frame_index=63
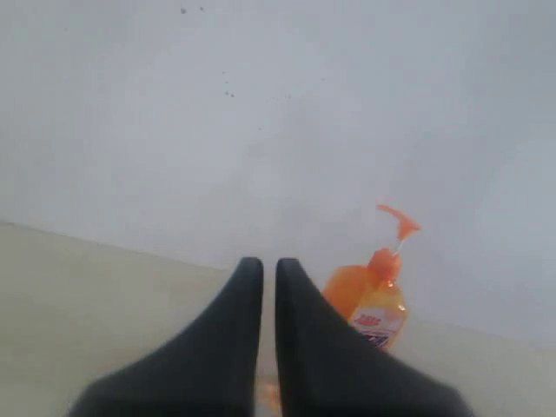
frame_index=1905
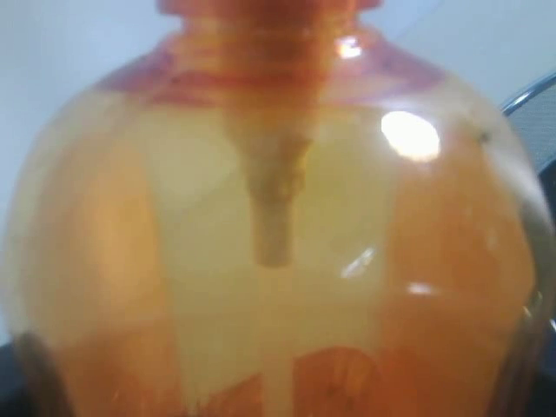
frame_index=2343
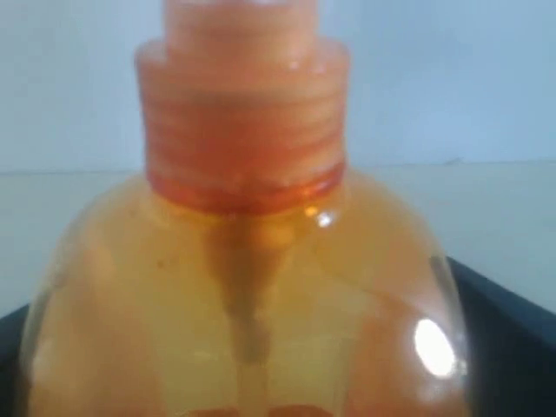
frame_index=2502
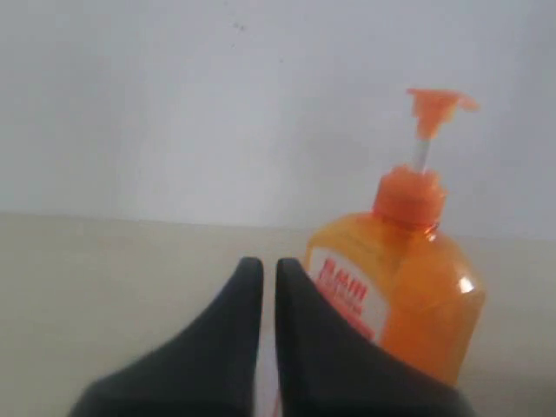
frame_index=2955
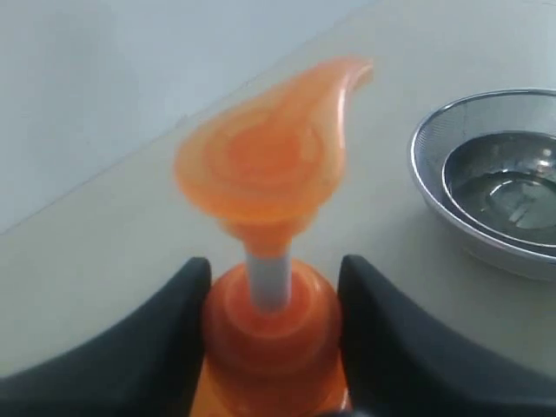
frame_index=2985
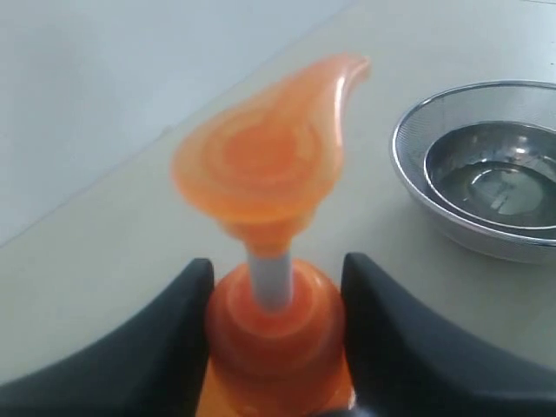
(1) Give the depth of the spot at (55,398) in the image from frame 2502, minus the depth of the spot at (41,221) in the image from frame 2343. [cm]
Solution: -10.3
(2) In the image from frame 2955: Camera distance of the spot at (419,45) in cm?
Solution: 68.8
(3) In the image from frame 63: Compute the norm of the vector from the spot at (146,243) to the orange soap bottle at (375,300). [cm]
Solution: 42.8
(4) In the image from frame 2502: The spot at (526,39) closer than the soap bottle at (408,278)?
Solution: No.
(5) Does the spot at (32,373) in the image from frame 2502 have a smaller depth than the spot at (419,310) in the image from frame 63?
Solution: Yes.
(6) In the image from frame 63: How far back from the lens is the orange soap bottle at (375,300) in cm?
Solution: 49.8
